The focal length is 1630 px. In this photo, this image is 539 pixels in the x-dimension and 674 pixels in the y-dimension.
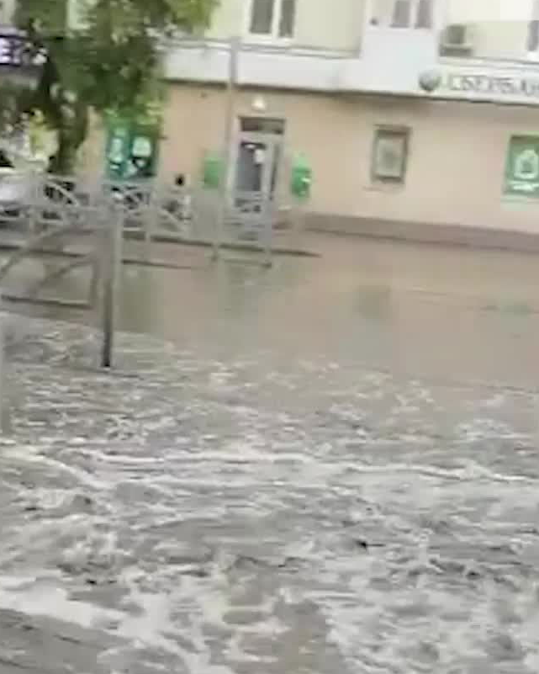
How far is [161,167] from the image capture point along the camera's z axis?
32525mm

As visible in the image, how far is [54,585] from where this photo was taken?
17.9ft

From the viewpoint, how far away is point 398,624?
17.7 feet

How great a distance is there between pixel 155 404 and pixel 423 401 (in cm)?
184

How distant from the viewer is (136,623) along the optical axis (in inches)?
203

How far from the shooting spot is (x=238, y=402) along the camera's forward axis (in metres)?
9.39

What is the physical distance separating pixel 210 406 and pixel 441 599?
3621 millimetres

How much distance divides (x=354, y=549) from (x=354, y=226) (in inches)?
1018

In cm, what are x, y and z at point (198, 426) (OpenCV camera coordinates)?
(-38, 47, 854)

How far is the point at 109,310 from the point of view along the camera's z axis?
10.4 meters

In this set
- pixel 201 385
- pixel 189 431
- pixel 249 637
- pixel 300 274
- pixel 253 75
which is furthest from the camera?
pixel 253 75

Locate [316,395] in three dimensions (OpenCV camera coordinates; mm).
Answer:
(287, 354, 9939)

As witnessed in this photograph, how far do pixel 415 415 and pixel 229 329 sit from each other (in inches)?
153

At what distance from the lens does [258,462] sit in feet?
25.5

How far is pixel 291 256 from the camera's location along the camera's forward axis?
23701mm

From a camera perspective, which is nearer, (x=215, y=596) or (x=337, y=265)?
(x=215, y=596)

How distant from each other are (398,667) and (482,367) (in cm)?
723

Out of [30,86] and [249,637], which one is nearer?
[249,637]

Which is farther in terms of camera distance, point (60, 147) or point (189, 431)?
point (60, 147)

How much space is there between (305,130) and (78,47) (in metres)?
11.0

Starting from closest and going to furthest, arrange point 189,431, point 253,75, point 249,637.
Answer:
point 249,637
point 189,431
point 253,75

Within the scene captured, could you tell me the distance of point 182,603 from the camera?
5415 millimetres

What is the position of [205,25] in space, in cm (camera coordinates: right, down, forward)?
(-87, -418, 2215)
